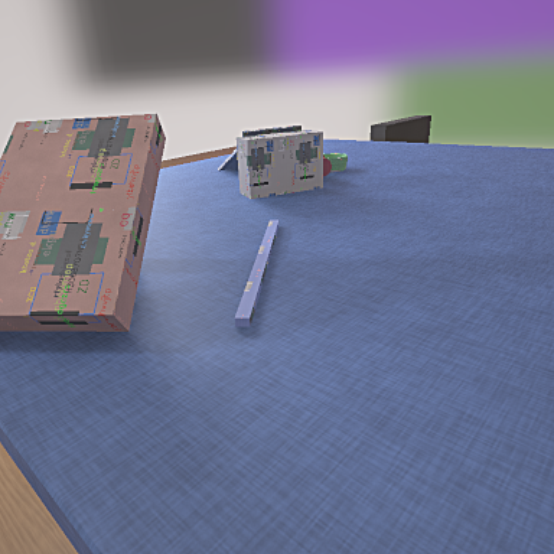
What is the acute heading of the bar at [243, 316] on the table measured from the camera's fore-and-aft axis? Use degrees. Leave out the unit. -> 6
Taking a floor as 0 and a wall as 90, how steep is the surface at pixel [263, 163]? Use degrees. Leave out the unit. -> 90
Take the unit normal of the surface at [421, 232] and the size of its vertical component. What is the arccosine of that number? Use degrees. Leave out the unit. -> 0
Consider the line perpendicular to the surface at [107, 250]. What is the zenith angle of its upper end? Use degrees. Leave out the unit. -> 37
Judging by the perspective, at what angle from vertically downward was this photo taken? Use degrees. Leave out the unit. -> 66
